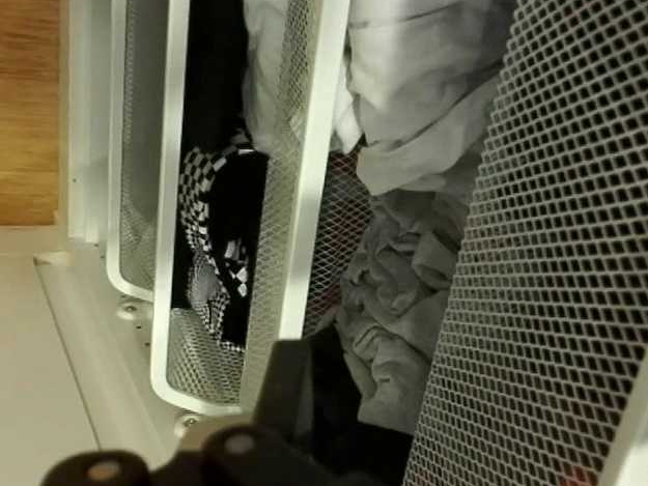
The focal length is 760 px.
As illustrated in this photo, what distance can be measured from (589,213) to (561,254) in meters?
0.019

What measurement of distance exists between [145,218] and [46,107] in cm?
28.6

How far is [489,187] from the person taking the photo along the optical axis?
0.275m

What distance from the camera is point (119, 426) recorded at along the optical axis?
1.971 ft

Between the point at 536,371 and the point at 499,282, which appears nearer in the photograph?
the point at 536,371

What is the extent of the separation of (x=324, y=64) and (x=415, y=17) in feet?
0.170

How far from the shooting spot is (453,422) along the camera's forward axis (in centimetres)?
29.3

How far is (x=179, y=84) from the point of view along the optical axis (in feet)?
1.609

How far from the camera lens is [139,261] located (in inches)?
28.41

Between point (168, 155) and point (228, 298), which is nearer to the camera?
point (168, 155)

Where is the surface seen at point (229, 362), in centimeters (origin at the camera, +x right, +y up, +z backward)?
(-7.5, -9.6, -61.3)

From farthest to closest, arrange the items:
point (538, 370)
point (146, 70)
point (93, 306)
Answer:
point (93, 306)
point (146, 70)
point (538, 370)

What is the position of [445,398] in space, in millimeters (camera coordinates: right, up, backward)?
(49, -62, -300)

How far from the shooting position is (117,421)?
607 mm

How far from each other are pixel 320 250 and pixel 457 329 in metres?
0.217

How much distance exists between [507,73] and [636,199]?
0.314 feet

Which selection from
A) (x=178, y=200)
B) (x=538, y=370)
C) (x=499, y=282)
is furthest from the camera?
(x=178, y=200)

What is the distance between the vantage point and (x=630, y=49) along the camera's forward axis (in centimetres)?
19.6

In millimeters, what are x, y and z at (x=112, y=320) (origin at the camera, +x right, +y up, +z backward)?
(-203, -76, -746)

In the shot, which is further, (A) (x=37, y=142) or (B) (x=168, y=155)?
(A) (x=37, y=142)

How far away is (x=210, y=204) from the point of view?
0.552 meters

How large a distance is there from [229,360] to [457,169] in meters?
0.305

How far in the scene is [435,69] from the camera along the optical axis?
343 mm
